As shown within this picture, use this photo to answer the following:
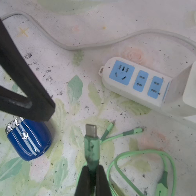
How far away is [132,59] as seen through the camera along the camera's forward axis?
0.260 metres

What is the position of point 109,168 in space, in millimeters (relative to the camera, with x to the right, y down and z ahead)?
(18, 104, 214)

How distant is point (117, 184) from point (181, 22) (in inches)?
12.25

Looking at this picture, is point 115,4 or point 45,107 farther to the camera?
point 115,4

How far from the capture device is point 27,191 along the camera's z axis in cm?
21.0

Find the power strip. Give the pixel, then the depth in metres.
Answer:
(134,84), 0.218 metres

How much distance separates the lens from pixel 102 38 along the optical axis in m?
0.274

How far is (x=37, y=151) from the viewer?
197 mm

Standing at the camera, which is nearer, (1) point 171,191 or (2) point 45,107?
(2) point 45,107

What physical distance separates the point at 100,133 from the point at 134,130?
0.056 metres

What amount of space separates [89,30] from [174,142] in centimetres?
25.3

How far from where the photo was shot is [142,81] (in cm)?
21.8

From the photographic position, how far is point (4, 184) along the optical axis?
0.701 feet

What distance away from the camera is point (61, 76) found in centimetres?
25.6

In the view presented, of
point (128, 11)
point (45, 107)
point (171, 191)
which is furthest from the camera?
point (128, 11)

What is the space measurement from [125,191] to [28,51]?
0.984 ft

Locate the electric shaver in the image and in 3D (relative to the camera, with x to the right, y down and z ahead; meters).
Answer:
[28, 140], at (-0.106, 0.060, 0.198)

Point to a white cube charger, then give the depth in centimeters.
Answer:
(194, 91), 15.5 centimeters

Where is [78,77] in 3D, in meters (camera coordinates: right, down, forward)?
(-0.038, -0.038, 0.254)

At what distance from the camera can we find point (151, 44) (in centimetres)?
26.7
